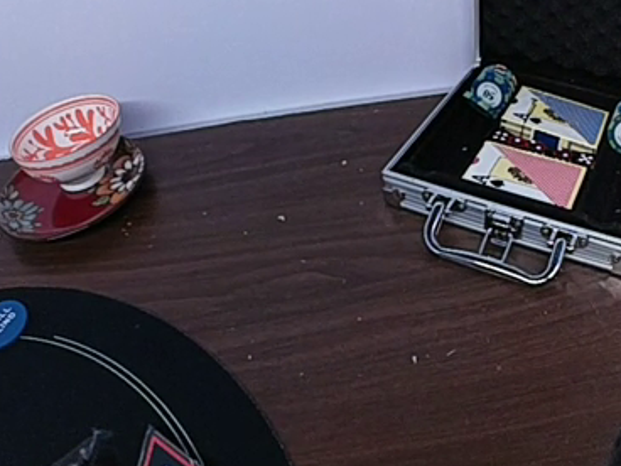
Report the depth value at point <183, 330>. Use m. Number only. 0.397
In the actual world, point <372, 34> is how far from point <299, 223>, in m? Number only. 0.235
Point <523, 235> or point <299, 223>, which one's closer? point <523, 235>
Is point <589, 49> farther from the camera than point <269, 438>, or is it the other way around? point <589, 49>
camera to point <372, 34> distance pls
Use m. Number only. 0.568
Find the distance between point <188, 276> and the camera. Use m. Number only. 0.435
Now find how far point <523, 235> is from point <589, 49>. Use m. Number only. 0.222
